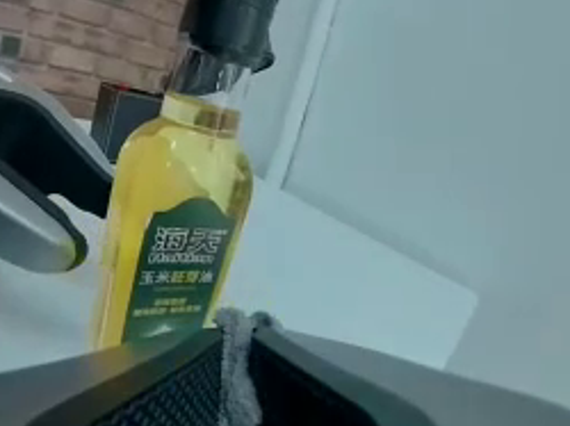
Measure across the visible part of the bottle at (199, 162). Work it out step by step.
Real size ≈ 4.8 cm
Edge pixels: (122, 148), (252, 173)
Size in pixels = sqrt((252 - 122)^2 + (173 - 148)^2) = 132 px
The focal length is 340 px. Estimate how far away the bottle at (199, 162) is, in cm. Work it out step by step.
Depth = focal length * real size / size in pixels = 340 * 4.8 / 132 = 12.4 cm
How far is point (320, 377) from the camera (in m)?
0.07
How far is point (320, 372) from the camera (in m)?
0.08
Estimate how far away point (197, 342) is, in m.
0.10
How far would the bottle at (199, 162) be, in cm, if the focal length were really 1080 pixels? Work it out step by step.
Depth = focal length * real size / size in pixels = 1080 * 4.8 / 132 = 39.3 cm
